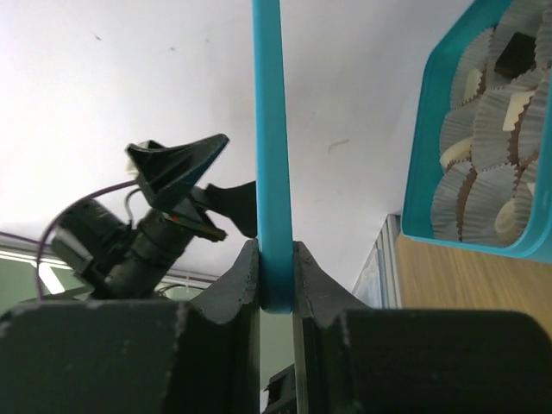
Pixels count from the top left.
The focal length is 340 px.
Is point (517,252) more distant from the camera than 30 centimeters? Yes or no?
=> No.
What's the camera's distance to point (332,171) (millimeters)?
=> 521 millimeters.
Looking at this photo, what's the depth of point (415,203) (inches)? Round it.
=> 13 inches.
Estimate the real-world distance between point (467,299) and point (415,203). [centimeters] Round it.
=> 10 centimeters.
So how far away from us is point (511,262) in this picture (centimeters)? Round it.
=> 26 centimeters.
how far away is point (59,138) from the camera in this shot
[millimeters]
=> 537 millimeters.
